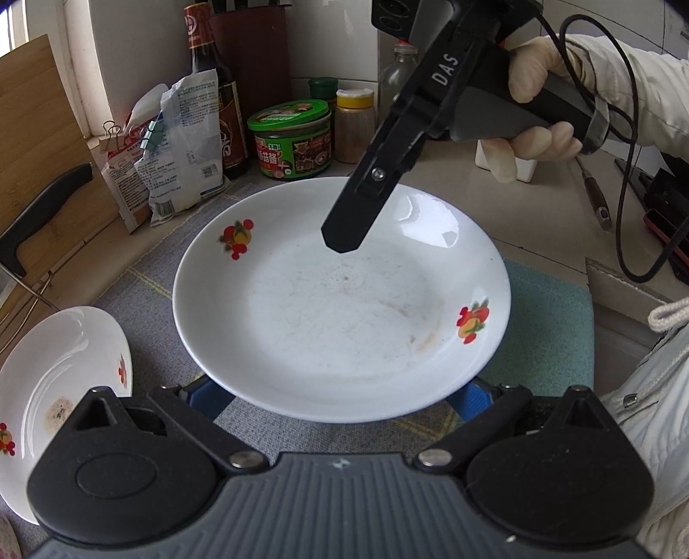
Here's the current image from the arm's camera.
green tin pixel:
(293, 138)
